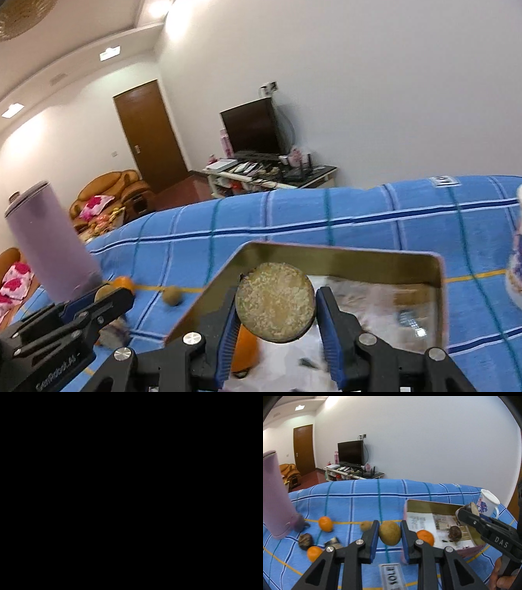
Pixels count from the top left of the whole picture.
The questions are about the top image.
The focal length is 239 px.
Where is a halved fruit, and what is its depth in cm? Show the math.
Location: (275, 301)
Endpoints: (235, 303), (315, 303)
Apparent span = 315 − 235 = 80 px
Physical span ≈ 3.5 cm
Depth = focal length × physical span ÷ apparent span = 239 × 3.5 ÷ 80 = 10.5 cm
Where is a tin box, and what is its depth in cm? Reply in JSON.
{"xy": [436, 270], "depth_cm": 17.1}
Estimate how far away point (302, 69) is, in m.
1.29
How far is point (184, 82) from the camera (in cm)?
273.0
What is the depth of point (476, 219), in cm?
19.9
